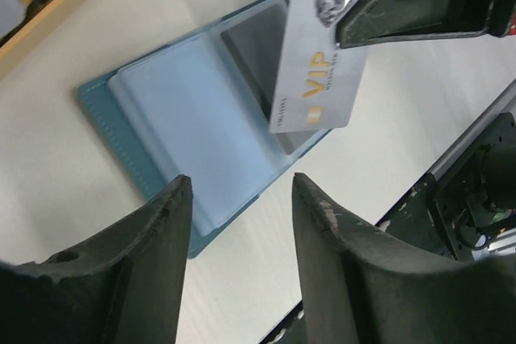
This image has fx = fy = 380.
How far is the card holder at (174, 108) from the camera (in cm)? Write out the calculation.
Actual size ≈ 10.0 cm
Edge pixels: (178, 39), (256, 199)
Apparent size = √((256 − 178)² + (199 − 39)²) = 178 px
Depth = focal length × actual size / apparent size = 380 × 10.0 / 178 = 21.3 cm
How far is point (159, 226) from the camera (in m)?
0.091
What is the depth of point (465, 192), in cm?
35.0
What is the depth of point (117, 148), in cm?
18.4
